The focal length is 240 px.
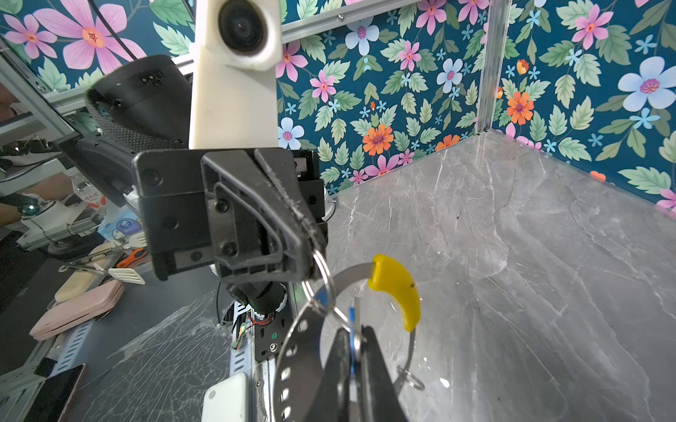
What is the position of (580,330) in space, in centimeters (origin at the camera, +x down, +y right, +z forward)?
(17.3, 32.8, 34.5)

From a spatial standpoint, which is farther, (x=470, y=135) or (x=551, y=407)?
(x=470, y=135)

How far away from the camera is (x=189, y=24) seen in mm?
464

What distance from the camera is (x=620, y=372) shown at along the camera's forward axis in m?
0.30

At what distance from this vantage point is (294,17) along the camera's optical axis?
514 millimetres

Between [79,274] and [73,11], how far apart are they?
0.57 metres

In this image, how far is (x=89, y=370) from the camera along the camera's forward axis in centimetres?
46.0

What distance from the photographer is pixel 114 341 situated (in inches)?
19.46

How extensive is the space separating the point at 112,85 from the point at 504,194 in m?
0.66

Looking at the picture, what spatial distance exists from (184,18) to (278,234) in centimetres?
59.0

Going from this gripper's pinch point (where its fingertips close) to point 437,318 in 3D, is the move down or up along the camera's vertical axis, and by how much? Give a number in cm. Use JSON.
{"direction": "down", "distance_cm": 13.1}

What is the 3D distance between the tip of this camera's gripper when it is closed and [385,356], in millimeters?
337

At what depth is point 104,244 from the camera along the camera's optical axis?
67.3 centimetres

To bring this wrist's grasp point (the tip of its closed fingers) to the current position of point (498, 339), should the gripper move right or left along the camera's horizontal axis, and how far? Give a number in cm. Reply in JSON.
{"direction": "right", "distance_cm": 21.8}

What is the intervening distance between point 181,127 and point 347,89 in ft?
1.73

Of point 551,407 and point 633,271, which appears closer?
point 551,407

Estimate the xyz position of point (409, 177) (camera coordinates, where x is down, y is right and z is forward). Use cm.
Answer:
(-7.2, 16.1, 69.0)

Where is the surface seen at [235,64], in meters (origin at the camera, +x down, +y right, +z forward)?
(-0.063, -0.058, 0.114)

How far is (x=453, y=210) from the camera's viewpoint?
0.56m

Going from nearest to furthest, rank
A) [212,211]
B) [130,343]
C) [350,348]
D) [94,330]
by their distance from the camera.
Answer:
[350,348] → [212,211] → [130,343] → [94,330]

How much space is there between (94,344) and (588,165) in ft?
3.84

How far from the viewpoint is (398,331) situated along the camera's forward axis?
0.40 meters

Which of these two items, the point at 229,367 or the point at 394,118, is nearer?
the point at 229,367

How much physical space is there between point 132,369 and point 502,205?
81.0cm

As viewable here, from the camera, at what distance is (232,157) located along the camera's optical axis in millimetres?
117

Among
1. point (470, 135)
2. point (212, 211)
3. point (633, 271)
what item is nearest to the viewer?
point (212, 211)

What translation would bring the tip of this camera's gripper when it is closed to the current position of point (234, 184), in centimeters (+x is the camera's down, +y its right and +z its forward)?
(-5.8, -5.0, 0.7)
